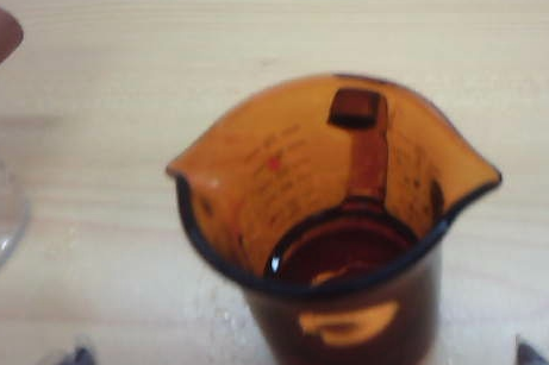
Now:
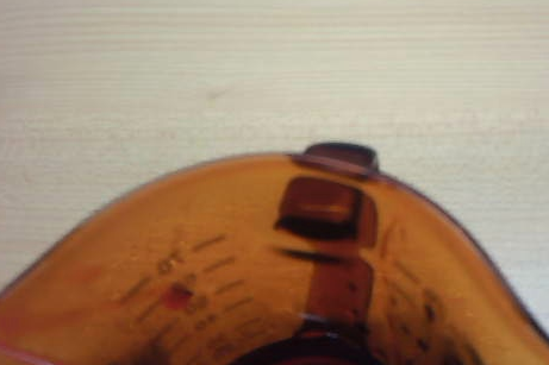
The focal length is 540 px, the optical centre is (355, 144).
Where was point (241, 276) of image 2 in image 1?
[310, 149]
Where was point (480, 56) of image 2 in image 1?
[467, 36]
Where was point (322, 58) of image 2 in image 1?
[347, 37]
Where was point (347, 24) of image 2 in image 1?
[365, 12]
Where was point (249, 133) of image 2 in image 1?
hidden
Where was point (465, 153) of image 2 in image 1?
[453, 103]
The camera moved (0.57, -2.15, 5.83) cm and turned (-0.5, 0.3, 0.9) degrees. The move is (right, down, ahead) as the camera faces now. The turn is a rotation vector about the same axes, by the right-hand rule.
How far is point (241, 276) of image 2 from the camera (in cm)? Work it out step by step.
Match in image 1: (310, 149)
Lens distortion: small
Without the rotation = (310, 149) rotated by (0.5, -0.3, -0.9) degrees = (307, 145)
Parallax in y = 145 - 276 = -131 px
Pixels from centre = 145 - 144 = 1 px
Depth = (focal length · move down - pixels from centre · move ahead) / parallax = (540 · (-2.15) - 1 · 5.83) / (-131) = (-1161 - 5.83) / (-131) = -1166.83 / (-131) = 8.9 cm
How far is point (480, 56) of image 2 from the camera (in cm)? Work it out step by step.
Match in image 1: (467, 36)
Lens distortion: small
Without the rotation = (467, 36) rotated by (0.5, -0.3, -0.9) degrees = (463, 29)
Parallax in y = 29 - 56 = -27 px
Pixels from centre = 29 - 144 = -115 px
Depth = (focal length · move down - pixels from centre · move ahead) / parallax = (540 · (-2.15) - (-115) · 5.83) / (-27) = (-1161 - (-670.45)) / (-27) = -490.55 / (-27) = 18.2 cm
